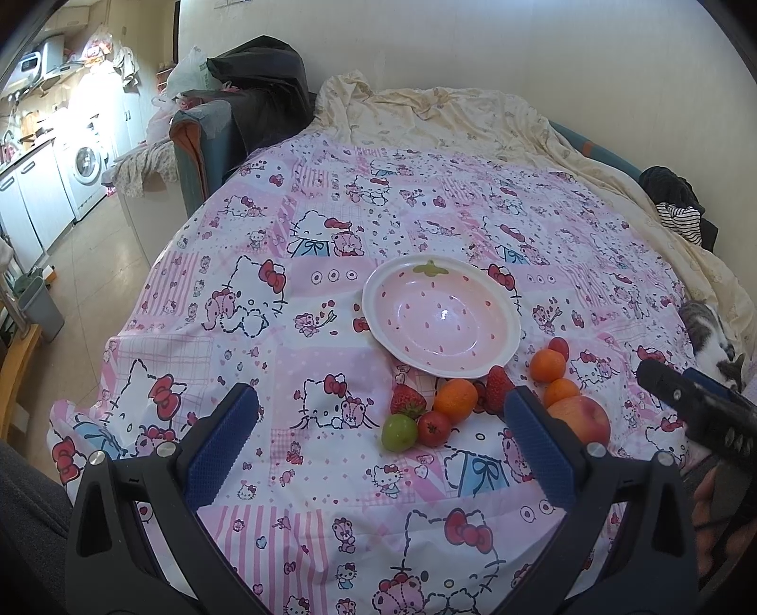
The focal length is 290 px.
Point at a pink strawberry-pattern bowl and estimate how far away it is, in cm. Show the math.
Position in the image: (442, 319)
Edges: (364, 286), (519, 346)
Span in pixels = sqrt((519 - 364)**2 + (346 - 286)**2) = 166 px
True span ~ 19.9 cm
Depth = focal length * true span / span in pixels = 290 * 19.9 / 166 = 34.8 cm
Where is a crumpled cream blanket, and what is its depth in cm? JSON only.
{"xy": [474, 117], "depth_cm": 118.2}
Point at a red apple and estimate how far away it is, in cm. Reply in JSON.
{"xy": [583, 416], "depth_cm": 19.6}
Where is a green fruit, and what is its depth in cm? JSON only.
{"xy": [398, 433], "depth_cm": 22.2}
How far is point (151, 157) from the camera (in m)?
0.527
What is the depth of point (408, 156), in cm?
77.1
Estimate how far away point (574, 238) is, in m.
0.540
